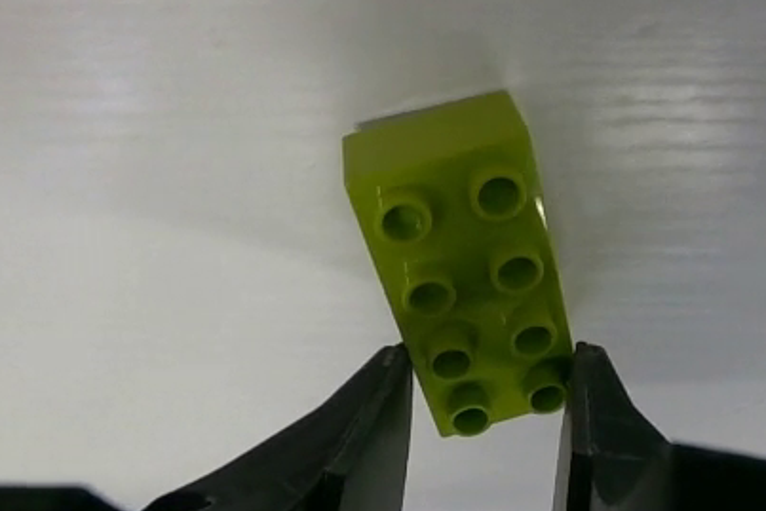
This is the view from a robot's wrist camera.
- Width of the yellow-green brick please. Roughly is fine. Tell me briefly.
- 3 cm or so.
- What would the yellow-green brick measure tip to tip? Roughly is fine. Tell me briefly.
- It's about 6 cm long.
